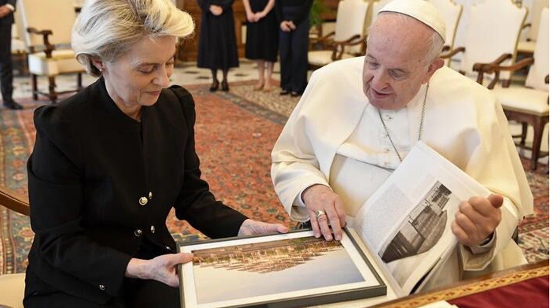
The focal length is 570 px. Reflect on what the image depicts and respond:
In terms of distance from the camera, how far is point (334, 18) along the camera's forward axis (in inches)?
461

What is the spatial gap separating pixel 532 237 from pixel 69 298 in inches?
118

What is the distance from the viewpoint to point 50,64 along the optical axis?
7.05m

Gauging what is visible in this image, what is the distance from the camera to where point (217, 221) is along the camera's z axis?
196 centimetres

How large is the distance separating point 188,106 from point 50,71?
576 centimetres

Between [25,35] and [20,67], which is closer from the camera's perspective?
[25,35]

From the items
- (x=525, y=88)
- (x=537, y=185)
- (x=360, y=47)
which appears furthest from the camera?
(x=360, y=47)

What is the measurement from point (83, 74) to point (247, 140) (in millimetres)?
4531

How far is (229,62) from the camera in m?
8.43

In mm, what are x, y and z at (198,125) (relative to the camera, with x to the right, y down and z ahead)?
(-852, -313, 6285)

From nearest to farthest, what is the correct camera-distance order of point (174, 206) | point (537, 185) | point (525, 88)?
1. point (174, 206)
2. point (537, 185)
3. point (525, 88)

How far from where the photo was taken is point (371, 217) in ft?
6.00

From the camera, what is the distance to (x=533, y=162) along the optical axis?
4.97 m

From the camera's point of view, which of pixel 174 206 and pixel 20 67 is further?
pixel 20 67

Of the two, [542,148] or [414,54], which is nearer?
[414,54]

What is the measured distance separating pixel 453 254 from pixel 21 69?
9669 millimetres

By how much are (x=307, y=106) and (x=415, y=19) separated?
1.93 feet

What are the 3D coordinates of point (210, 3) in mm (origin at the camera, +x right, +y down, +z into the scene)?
(-924, -2155, 8172)

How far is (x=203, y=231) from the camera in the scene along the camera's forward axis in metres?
2.01

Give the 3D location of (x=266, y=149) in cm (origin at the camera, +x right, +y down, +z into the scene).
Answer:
(-9, -4, 549)

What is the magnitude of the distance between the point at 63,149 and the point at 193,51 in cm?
994

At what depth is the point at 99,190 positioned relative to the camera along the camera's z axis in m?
1.69

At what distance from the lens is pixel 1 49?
682 cm
